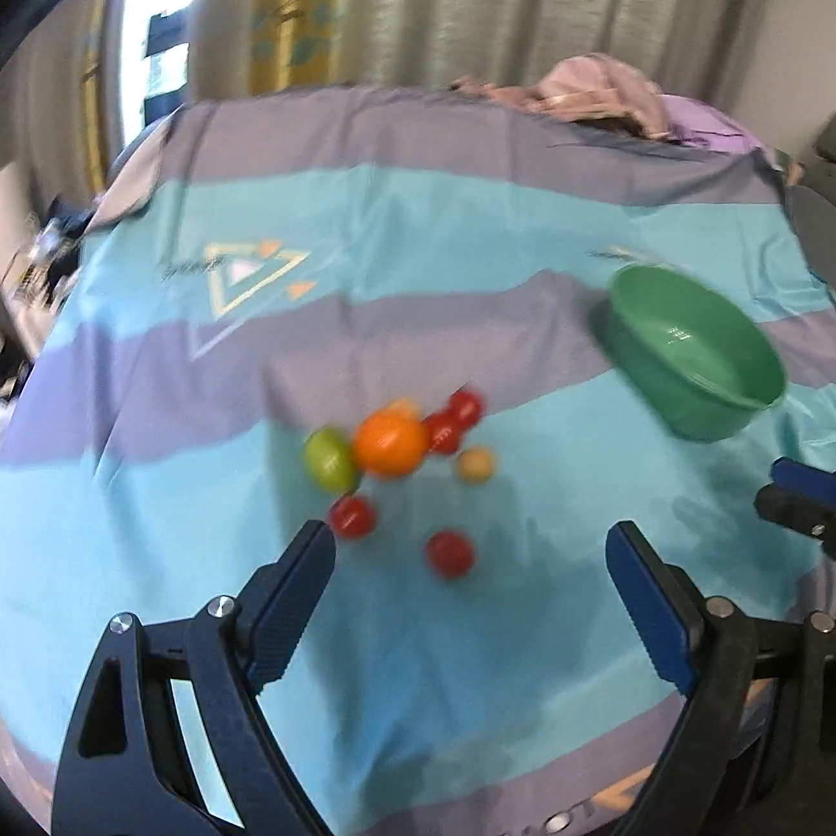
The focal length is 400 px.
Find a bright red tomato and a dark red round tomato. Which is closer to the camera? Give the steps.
Bright red tomato: pixel (443, 427), depth ≈ 26.4 cm
Dark red round tomato: pixel (350, 517), depth ≈ 21.3 cm
Comparison: 21.3 < 26.4
Closer to the camera: dark red round tomato
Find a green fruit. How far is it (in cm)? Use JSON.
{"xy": [325, 451], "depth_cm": 22.8}
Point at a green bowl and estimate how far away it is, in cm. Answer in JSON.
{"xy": [700, 361], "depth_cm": 40.4}
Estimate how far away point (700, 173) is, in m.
0.516
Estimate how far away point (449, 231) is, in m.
0.474
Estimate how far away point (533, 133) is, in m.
0.511
